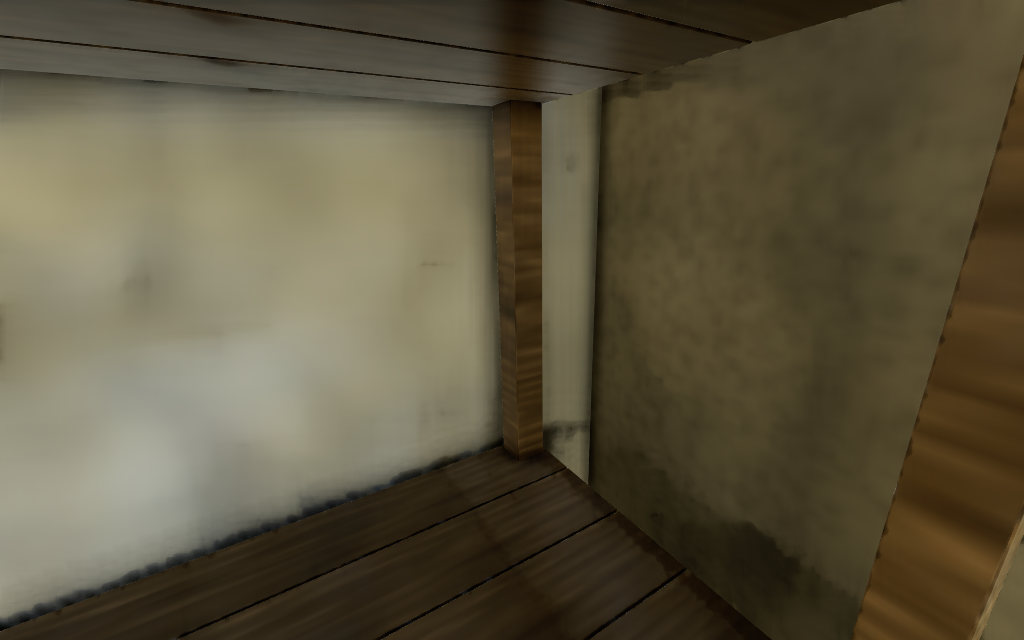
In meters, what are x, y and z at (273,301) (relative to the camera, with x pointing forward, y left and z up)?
(0.473, 0.263, 0.020)

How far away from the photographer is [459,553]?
0.47 metres

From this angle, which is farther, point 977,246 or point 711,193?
point 711,193

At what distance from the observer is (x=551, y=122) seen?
1.963 ft

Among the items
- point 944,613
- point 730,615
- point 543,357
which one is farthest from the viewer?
point 543,357

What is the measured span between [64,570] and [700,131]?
83.3 cm

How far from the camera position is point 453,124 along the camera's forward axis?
1.732 ft

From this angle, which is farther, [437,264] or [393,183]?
[437,264]

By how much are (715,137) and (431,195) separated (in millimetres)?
343

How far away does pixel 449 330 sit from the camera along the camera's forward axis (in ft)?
1.95

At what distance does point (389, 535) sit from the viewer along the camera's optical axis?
1.639ft

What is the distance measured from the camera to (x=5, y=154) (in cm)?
34.6

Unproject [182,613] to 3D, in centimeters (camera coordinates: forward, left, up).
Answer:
(41.3, 31.8, -28.3)

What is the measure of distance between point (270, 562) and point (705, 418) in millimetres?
551

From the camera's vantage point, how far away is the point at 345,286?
50.9 cm

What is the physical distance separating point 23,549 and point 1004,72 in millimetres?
920

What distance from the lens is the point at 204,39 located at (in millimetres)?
268

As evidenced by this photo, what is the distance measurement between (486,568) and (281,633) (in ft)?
0.64

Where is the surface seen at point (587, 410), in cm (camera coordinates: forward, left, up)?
(78.4, -13.8, -16.6)

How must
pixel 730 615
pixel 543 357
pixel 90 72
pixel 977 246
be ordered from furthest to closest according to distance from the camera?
pixel 543 357 > pixel 730 615 > pixel 90 72 > pixel 977 246

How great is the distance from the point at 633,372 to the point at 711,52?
17.95 inches

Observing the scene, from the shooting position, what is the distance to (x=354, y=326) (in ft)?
1.73
